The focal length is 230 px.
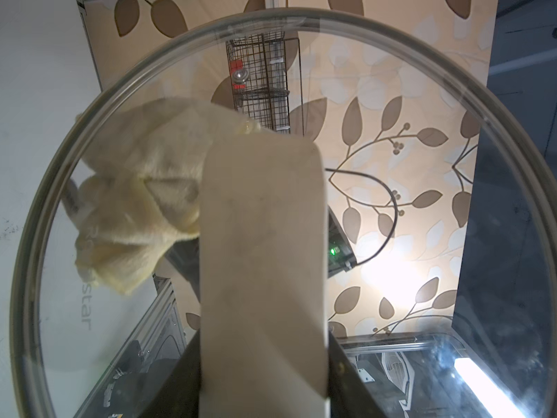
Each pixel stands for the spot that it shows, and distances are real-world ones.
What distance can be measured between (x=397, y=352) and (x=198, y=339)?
92.0 centimetres

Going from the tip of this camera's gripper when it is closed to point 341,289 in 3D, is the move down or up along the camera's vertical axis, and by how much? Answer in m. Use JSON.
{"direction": "down", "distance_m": 0.193}

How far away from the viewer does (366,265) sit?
2.440 ft

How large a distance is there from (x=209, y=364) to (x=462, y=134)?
31.58 inches

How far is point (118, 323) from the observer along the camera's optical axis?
0.495 m

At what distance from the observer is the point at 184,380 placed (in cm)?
6.6

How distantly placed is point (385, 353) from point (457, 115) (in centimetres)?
70.6

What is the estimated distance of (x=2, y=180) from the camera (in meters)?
0.298

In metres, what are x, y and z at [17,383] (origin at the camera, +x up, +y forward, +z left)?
(-0.077, 0.102, 0.122)

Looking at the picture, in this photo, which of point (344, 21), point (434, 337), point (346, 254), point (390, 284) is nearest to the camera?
point (344, 21)

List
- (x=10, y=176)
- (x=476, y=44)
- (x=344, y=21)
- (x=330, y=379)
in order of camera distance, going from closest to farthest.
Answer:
(x=330, y=379)
(x=344, y=21)
(x=10, y=176)
(x=476, y=44)

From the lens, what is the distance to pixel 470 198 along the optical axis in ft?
2.307

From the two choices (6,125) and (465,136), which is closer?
(6,125)

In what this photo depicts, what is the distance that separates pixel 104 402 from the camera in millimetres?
421

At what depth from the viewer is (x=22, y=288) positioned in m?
0.106

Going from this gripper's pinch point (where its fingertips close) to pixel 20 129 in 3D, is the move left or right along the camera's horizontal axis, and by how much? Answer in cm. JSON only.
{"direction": "left", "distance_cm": 38.1}

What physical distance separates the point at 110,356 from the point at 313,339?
578mm

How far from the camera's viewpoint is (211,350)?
0.077 meters

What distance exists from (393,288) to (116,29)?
1.028 m

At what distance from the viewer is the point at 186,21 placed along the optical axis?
0.552 meters

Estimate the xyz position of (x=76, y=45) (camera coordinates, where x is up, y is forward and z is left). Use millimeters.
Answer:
(307, 444, 406)

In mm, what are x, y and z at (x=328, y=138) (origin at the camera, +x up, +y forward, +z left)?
(175, 629, -132)

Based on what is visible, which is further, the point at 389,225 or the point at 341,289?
the point at 341,289

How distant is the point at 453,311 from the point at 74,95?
3.858 feet

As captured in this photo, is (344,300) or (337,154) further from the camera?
(344,300)

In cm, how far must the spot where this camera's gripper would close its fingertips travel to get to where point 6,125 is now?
46.6

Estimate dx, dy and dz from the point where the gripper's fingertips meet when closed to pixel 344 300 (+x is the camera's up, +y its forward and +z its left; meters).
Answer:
(-0.230, 0.680, -0.219)
